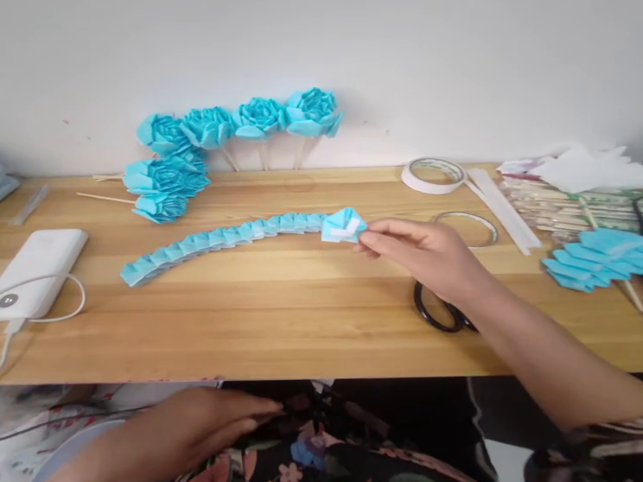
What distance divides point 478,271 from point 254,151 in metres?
0.36

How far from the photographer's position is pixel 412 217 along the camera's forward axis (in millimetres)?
424

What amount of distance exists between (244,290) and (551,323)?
0.902 ft

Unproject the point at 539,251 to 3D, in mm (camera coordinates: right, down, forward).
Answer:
(279, 15, 412)

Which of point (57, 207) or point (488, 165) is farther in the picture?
point (488, 165)

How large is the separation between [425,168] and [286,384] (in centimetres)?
51.9

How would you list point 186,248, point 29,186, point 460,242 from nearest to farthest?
point 460,242, point 186,248, point 29,186

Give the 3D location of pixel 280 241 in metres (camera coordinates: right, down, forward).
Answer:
(-0.058, 0.000, 0.370)

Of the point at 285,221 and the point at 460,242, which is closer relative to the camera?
the point at 460,242

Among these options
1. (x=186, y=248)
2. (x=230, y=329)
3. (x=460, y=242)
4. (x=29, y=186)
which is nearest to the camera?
(x=460, y=242)

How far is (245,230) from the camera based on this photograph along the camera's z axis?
1.204 ft

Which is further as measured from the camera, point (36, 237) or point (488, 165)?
point (488, 165)

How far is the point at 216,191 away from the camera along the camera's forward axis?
16.45 inches

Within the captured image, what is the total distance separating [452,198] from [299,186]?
23.9cm

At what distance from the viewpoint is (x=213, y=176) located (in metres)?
0.44

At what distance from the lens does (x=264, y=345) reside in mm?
298

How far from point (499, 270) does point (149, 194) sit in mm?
477

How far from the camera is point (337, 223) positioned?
24.3 centimetres

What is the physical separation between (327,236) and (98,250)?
324 mm

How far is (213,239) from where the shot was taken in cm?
35.4

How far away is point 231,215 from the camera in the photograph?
39.3 cm

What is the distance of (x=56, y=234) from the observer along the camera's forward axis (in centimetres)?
30.8

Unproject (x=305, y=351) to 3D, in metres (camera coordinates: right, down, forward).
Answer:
(-0.019, 0.152, 0.302)
